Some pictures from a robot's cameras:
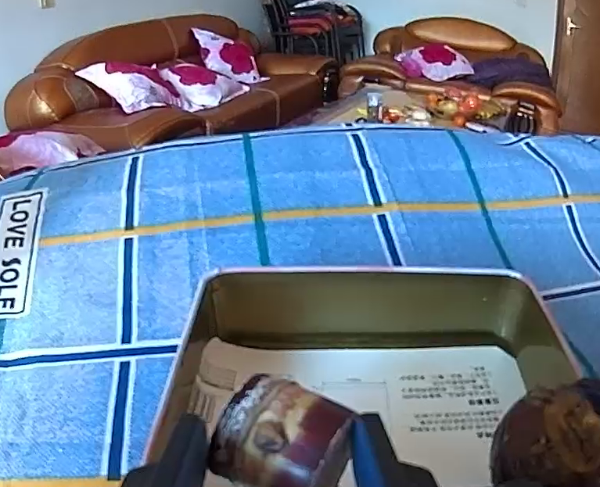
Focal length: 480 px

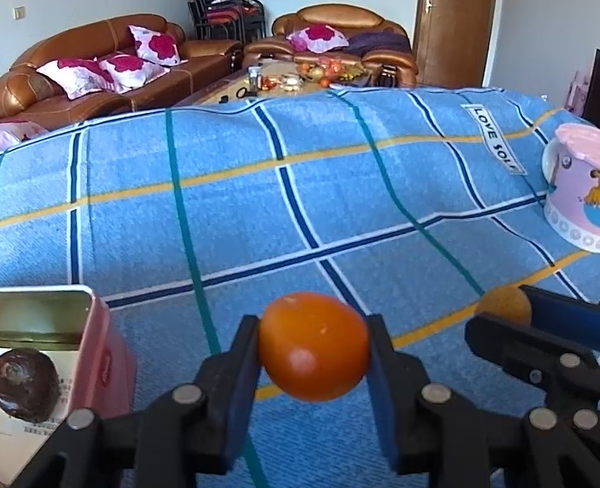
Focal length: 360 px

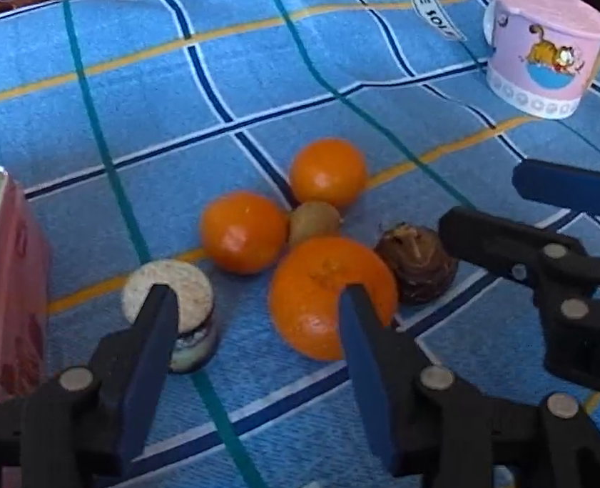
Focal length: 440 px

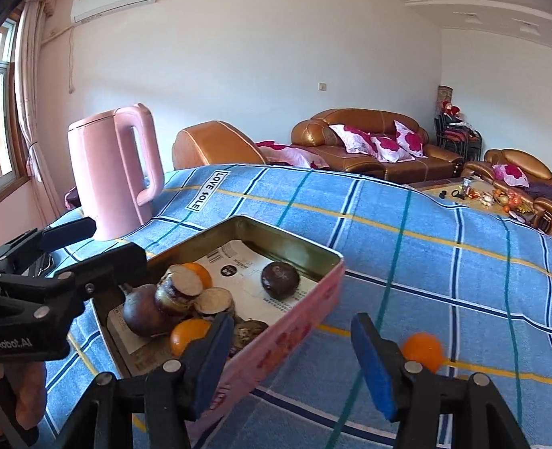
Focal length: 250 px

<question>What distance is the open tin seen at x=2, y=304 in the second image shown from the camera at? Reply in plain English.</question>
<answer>The depth at the open tin seen at x=2, y=304 in the second image shown is 13.8 cm.</answer>
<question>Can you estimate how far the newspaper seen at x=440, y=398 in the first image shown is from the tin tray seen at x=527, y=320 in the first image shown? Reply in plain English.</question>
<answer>Going straight from the tin tray seen at x=527, y=320 in the first image shown to the newspaper seen at x=440, y=398 in the first image shown covers 5.4 cm.</answer>
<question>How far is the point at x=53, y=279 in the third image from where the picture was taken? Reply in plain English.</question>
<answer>Looking through the camera, the point at x=53, y=279 in the third image is about 17.6 cm away.</answer>
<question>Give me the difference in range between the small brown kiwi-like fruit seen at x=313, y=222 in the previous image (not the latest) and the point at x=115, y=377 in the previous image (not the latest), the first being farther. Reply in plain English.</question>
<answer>The additional distance from the camera to the small brown kiwi-like fruit seen at x=313, y=222 in the previous image (not the latest), beyond the point at x=115, y=377 in the previous image (not the latest), is 10.5 cm.</answer>
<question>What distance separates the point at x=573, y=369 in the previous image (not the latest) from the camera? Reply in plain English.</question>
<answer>The point at x=573, y=369 in the previous image (not the latest) lies at roughly 9.0 cm from the camera.</answer>
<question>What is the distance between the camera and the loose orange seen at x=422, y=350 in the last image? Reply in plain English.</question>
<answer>The camera sees the loose orange seen at x=422, y=350 in the last image at a depth of 13.7 cm.</answer>
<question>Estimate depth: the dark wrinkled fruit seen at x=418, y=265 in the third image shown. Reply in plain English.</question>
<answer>The distance from the camera to the dark wrinkled fruit seen at x=418, y=265 in the third image shown is 17.1 cm.</answer>
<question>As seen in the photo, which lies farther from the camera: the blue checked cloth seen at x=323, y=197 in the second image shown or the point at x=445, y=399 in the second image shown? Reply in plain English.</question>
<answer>Of the blue checked cloth seen at x=323, y=197 in the second image shown and the point at x=445, y=399 in the second image shown, the camera is farther from the blue checked cloth seen at x=323, y=197 in the second image shown.</answer>
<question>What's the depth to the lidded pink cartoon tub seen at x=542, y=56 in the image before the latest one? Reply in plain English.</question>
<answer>The distance between the camera and the lidded pink cartoon tub seen at x=542, y=56 in the image before the latest one comes out to 25.9 cm.</answer>
